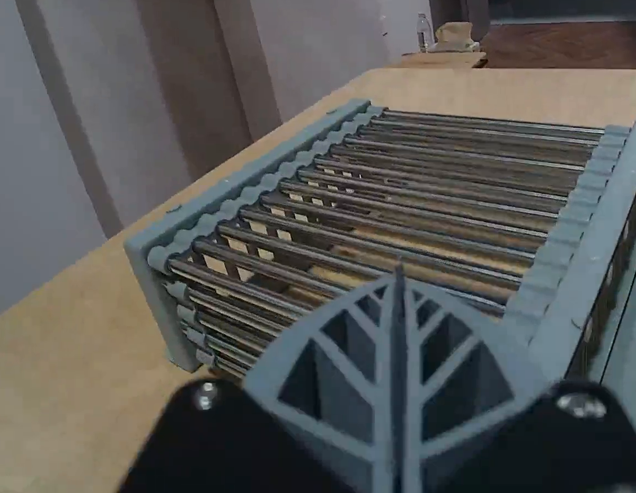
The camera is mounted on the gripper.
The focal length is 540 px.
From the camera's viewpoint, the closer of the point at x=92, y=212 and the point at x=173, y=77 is the point at x=92, y=212.
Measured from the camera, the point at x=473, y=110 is 0.6 m away.
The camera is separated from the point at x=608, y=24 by 3.6 m.
